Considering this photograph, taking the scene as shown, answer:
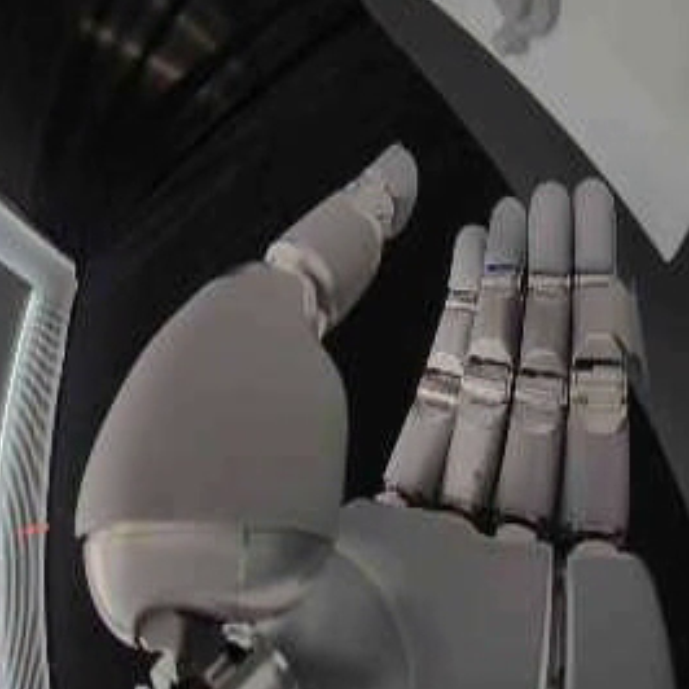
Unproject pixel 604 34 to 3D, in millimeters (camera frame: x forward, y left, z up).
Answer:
(116, -132, 123)

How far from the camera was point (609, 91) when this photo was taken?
13.5 cm

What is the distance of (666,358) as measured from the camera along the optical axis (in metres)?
0.183

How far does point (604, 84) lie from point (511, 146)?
19.4 cm

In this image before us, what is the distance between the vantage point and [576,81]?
159 mm

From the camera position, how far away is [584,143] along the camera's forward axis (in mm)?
182

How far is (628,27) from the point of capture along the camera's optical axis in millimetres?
99

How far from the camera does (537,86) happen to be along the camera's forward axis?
20.5cm

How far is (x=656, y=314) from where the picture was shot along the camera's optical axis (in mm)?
180

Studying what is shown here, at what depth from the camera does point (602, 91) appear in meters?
0.141

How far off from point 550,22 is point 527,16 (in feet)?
0.052

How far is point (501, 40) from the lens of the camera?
186 millimetres

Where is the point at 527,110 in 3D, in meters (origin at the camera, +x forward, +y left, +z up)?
(0.248, -0.159, 0.161)

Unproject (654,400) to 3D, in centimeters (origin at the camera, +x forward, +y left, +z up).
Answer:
(21.7, -25.3, -4.5)

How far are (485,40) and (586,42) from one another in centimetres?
14.0

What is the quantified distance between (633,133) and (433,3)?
11.55 inches
